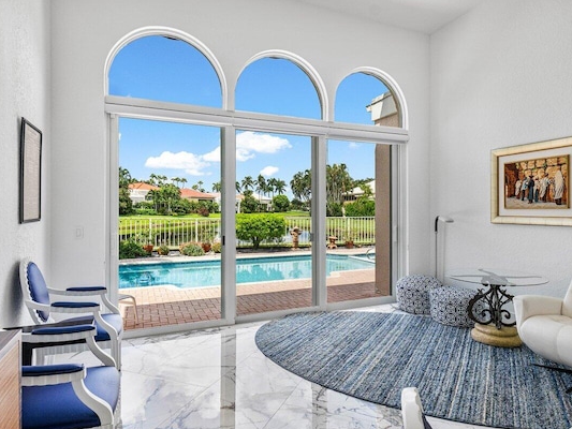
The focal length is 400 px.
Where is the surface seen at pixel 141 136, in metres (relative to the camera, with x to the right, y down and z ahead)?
(-1.48, -0.80, 4.18)

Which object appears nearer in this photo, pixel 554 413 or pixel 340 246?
pixel 554 413

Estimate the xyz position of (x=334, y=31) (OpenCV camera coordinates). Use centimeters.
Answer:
(61, -228, 497)

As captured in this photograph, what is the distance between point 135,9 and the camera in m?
4.03

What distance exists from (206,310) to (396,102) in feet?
12.2

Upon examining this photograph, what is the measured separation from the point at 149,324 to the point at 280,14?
3754 mm

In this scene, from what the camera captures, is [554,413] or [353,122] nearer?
[554,413]

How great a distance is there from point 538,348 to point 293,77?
12.5ft

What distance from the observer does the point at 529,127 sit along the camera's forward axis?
4.17 metres

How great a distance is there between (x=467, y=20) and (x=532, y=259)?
304 cm

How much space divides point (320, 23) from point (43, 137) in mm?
3311

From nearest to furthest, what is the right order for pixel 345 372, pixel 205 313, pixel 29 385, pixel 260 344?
pixel 29 385 → pixel 345 372 → pixel 260 344 → pixel 205 313

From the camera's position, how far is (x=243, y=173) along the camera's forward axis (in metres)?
4.60

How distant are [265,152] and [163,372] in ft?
8.63

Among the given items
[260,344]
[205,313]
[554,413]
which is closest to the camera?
[554,413]

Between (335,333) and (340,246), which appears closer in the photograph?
(335,333)

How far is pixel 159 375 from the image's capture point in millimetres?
3083

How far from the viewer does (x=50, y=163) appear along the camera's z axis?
3726 mm

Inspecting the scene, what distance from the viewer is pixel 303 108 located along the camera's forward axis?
4918 mm

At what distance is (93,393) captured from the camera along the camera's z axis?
177 centimetres

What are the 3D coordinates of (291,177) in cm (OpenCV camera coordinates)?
(7, -45, 488)

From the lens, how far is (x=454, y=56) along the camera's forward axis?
5128mm

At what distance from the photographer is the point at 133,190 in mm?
4166
